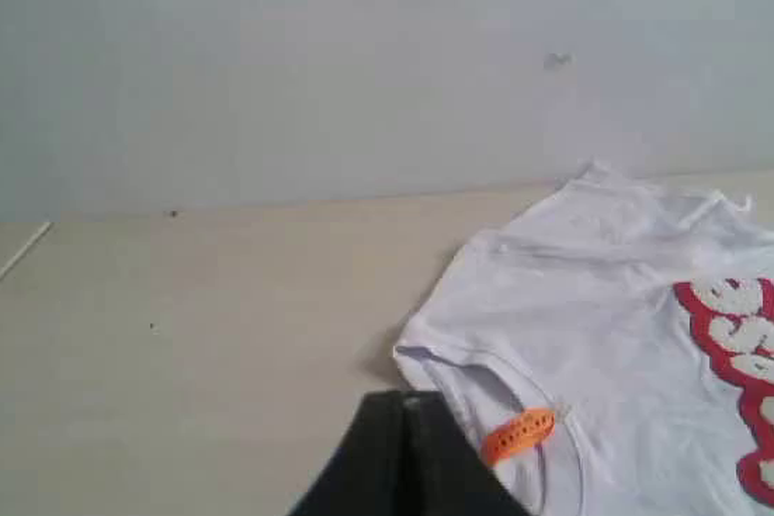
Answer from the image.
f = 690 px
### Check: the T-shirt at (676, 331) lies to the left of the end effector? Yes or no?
no

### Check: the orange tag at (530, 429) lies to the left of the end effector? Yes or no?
no

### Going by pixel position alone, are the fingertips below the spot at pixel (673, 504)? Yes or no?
no

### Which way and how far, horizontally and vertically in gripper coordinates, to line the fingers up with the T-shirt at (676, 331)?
right 17.8cm, then down 12.8cm

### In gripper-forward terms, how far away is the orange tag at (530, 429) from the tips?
approximately 21.6cm

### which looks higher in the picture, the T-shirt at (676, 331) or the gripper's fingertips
the T-shirt at (676, 331)

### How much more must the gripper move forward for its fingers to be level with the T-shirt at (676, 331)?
approximately 30.0cm

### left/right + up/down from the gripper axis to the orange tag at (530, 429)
right 7.1cm, then down 14.5cm

